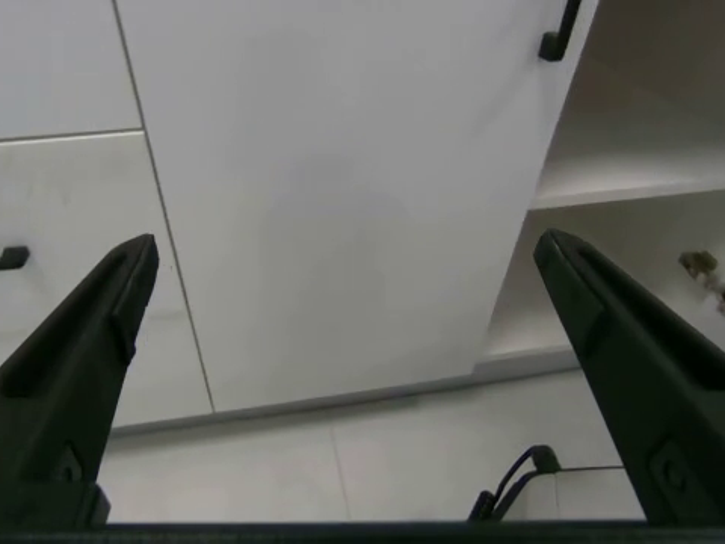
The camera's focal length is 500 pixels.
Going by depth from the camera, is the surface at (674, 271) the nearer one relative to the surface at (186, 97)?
nope

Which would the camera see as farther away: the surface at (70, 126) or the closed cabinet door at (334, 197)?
the closed cabinet door at (334, 197)

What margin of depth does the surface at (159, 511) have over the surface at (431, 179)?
17.1 cm

